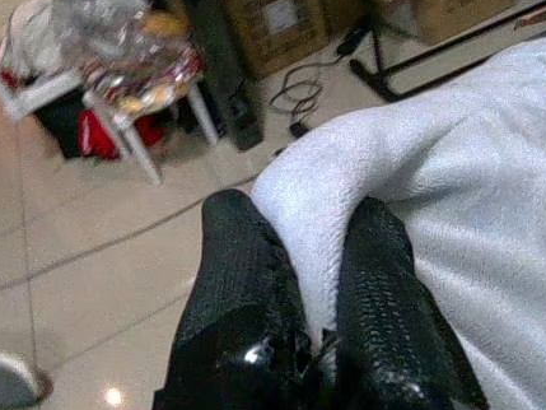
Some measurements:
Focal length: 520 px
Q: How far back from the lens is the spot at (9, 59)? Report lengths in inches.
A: Approximately 55.0 in
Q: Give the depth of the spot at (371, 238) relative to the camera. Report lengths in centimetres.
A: Approximately 7.0 cm
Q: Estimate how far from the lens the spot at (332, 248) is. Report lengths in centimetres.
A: Approximately 6.9 cm
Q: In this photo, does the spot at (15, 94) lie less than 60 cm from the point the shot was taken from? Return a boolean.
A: False
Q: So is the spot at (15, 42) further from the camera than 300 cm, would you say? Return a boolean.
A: False
